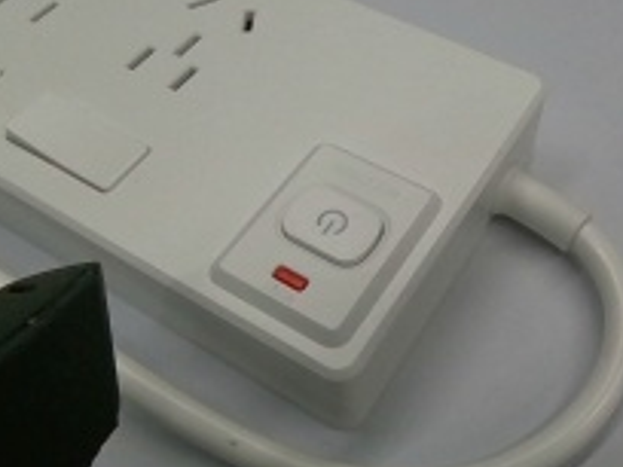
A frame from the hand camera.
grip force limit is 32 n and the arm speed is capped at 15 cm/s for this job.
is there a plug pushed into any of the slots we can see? no, the slots in view are all empty.
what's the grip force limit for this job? the grip force limit is 32 n.
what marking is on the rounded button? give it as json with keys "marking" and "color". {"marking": "power symbol", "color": "gray"}
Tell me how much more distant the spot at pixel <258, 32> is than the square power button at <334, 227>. 0.037m.
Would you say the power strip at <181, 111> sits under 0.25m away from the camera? Yes.
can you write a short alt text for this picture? a close-up of a white power strip lying on a pale surface, with a dark gripper tip at the lower left.
